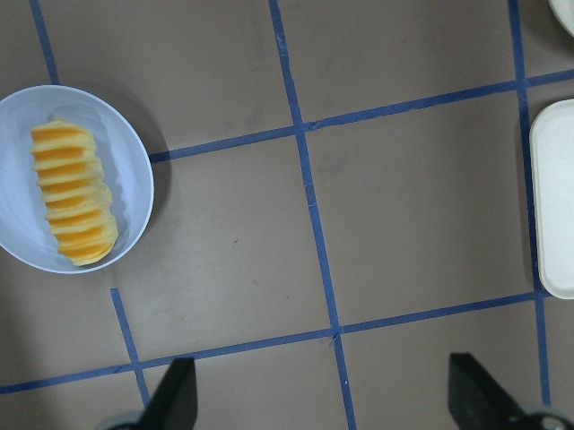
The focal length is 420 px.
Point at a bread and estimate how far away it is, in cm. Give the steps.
Pixel: (74, 192)
Endpoints: (56, 119), (93, 261)
Span in the image = sqrt((93 - 56)^2 + (261 - 119)^2) = 147 px
True span: about 15.1 cm
Depth = focal length * true span / span in the image = 420 * 15.1 / 147 = 43.1 cm
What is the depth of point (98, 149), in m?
0.457
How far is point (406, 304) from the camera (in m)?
0.488
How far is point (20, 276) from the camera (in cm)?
48.9
